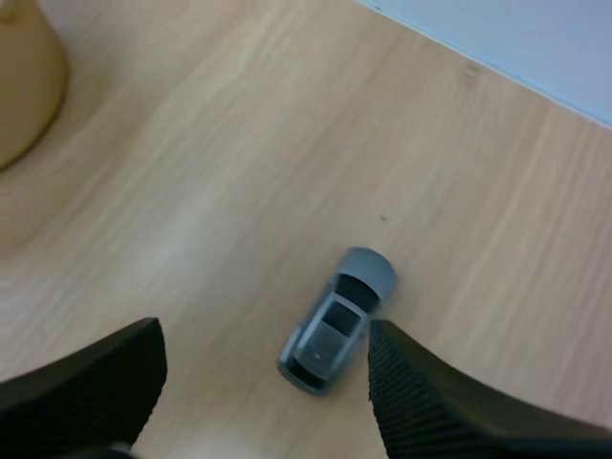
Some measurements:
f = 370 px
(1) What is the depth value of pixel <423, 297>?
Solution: 176 millimeters
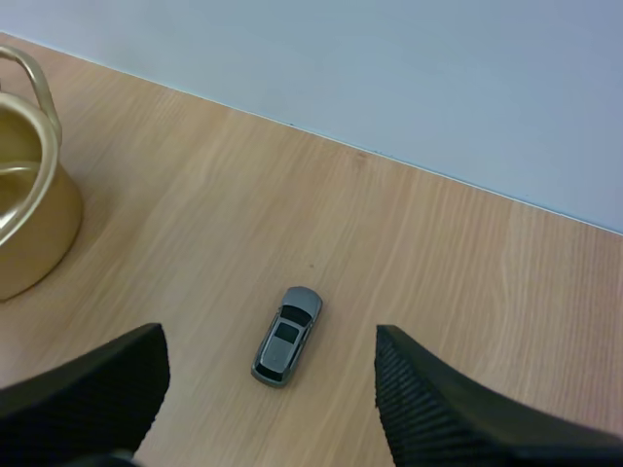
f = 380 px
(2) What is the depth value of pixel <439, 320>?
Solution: 264 millimeters
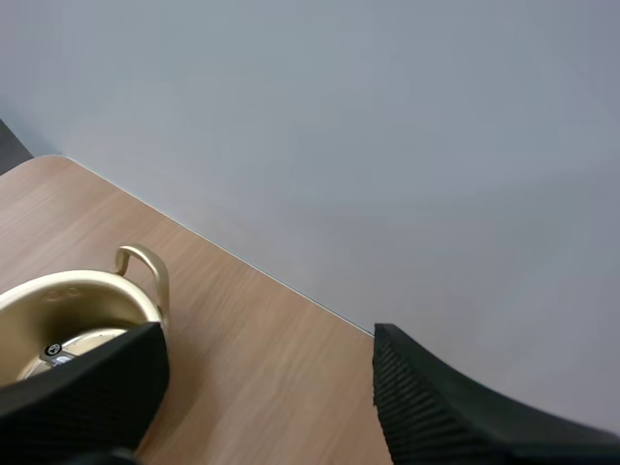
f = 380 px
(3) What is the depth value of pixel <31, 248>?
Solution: 397 millimeters
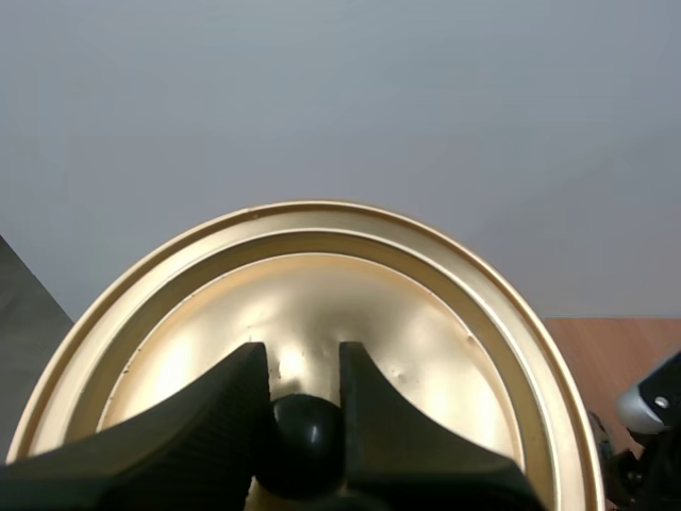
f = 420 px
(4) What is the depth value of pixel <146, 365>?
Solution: 143 millimeters
